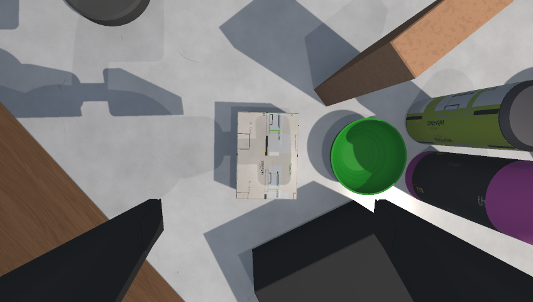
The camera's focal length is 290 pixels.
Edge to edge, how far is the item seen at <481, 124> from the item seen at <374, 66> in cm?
6.2 centimeters
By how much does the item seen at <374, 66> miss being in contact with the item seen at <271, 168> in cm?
3.8 centimeters
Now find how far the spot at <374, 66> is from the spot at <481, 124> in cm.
11.6 centimeters
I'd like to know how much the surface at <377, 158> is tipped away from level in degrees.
35°
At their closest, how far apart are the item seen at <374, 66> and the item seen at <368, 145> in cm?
2.6 centimeters
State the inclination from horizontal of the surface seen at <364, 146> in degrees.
0°
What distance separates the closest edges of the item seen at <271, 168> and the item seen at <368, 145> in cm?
3.7 centimeters
